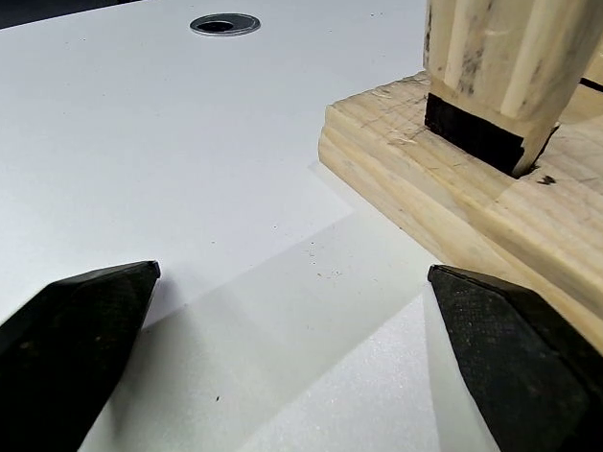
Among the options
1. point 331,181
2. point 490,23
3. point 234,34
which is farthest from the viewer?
point 234,34

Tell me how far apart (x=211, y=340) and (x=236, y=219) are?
4.8 centimetres

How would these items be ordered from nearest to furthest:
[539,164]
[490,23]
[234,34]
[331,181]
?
[490,23] → [539,164] → [331,181] → [234,34]

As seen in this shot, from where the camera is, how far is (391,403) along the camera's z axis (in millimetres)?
76

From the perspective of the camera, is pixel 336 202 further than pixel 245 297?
Yes

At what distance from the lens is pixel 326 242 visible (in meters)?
0.112

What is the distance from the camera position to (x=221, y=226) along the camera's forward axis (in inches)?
4.51

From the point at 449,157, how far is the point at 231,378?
0.100m

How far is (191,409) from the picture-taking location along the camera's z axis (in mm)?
75

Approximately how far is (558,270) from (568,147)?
5.7 centimetres

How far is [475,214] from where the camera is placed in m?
0.090

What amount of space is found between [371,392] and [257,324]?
0.038m

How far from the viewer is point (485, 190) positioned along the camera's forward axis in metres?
0.092

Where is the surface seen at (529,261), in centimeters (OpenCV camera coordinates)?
(6.5, 1.0, 8.2)

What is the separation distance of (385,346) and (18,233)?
138 millimetres

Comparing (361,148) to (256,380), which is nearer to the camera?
(256,380)

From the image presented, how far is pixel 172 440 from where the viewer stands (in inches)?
2.76

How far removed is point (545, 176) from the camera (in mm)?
96

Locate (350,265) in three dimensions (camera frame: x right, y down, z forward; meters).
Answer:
(0.018, 0.015, 0.106)

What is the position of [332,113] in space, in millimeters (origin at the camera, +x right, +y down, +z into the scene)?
(13, -48, 129)

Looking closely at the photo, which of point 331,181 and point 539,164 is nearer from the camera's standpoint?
point 539,164

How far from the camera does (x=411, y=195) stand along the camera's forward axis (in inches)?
4.27

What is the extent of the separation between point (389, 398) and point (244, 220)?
0.079 m
